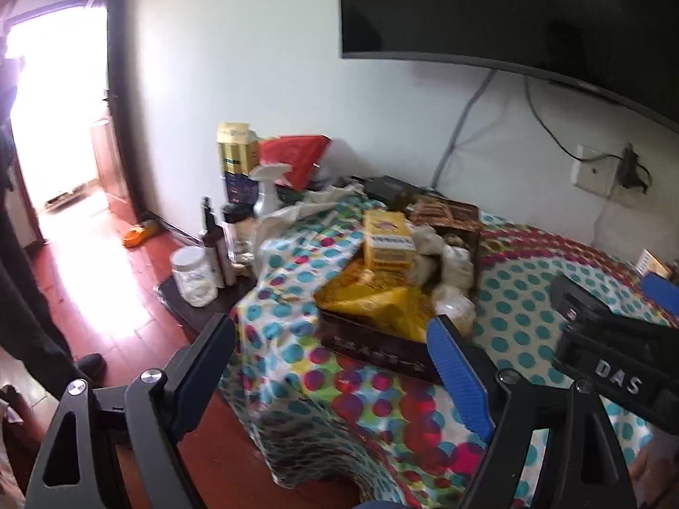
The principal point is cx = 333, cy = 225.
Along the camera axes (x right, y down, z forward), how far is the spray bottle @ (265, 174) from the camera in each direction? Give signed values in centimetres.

(-13.5, -12.5, 58.3)

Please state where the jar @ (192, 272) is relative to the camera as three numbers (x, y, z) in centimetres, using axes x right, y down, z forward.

(-26.4, 7.3, 50.8)

